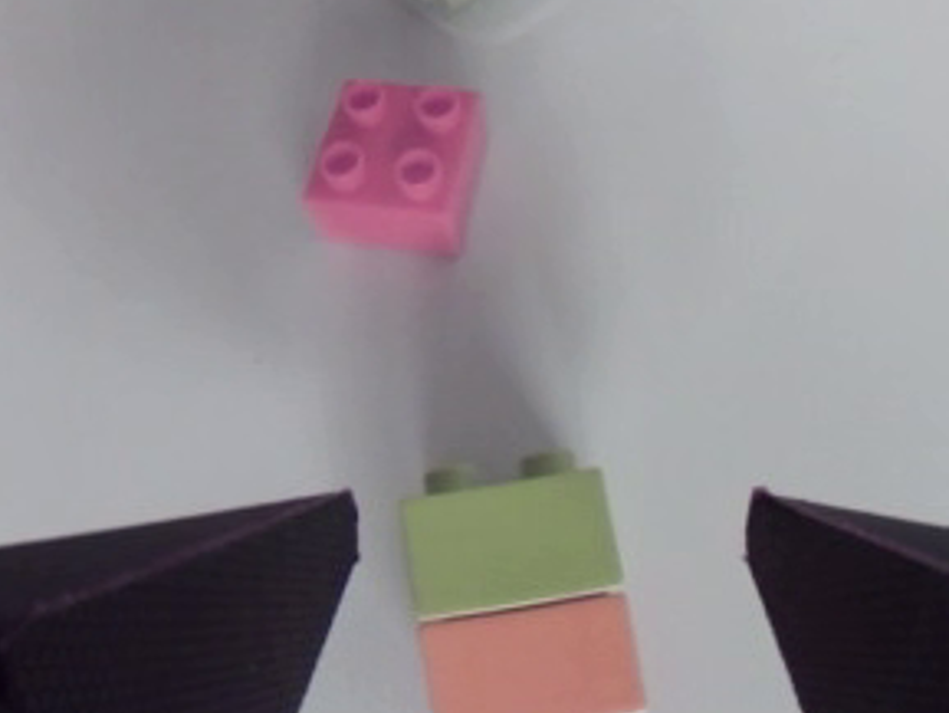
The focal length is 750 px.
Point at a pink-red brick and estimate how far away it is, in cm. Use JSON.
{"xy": [398, 165], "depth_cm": 14.2}
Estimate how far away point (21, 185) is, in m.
0.167
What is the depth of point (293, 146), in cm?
17.0
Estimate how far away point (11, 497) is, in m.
0.137
